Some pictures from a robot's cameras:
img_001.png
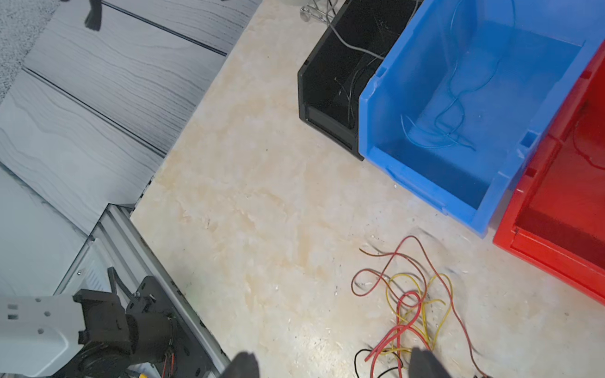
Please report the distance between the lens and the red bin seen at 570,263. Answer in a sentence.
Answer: The red bin seen at 570,263 sits about 23.5cm away.
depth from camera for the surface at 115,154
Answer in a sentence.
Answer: I'd estimate 61.9cm.
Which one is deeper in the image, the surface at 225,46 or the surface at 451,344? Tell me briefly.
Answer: Probably the surface at 225,46.
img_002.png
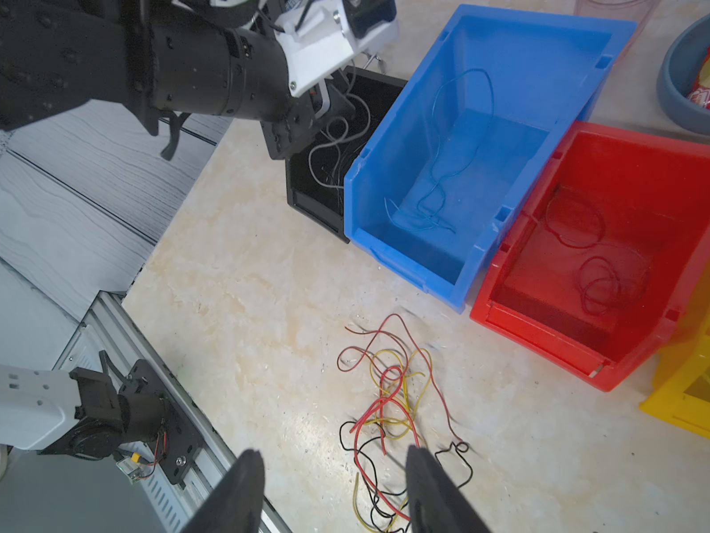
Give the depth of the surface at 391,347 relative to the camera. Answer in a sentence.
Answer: The surface at 391,347 sits about 35.3cm away.
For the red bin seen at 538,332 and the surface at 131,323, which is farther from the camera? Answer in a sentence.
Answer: The surface at 131,323 sits farther back.
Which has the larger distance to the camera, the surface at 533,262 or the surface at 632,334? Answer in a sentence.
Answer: The surface at 533,262 is deeper.
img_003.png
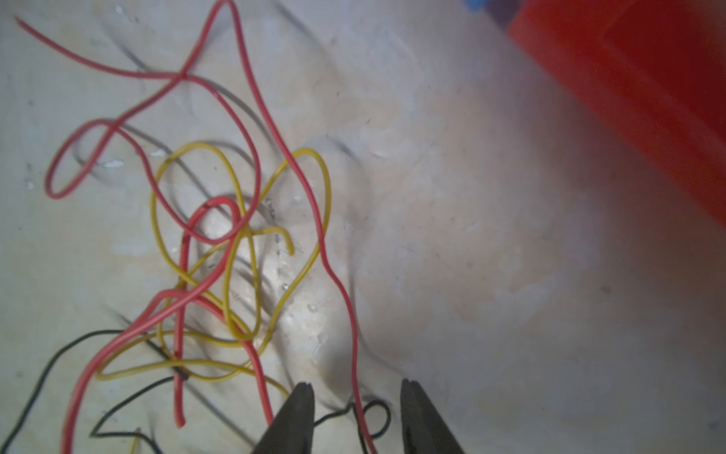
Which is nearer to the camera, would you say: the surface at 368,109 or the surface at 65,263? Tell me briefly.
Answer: Looks like the surface at 368,109.
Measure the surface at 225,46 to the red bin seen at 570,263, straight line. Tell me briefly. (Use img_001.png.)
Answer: Somewhere around 64.9cm.
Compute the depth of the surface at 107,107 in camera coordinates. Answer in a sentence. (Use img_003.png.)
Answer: It's roughly 9.9cm from the lens.
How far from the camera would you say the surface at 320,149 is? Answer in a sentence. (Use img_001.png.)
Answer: It's 44.4cm away.
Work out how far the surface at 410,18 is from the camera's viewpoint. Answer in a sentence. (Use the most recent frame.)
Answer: The surface at 410,18 sits about 8.1cm away.
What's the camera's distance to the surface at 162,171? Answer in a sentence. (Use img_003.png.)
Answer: Its depth is about 10.0cm.
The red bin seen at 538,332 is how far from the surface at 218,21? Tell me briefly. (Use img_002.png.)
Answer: About 32.3cm apart.
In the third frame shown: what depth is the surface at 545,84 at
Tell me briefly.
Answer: Maybe 7.9cm.
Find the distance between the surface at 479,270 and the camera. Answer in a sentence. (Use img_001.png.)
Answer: The depth is 30.4cm.
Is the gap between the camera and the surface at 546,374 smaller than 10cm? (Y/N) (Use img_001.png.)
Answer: N.
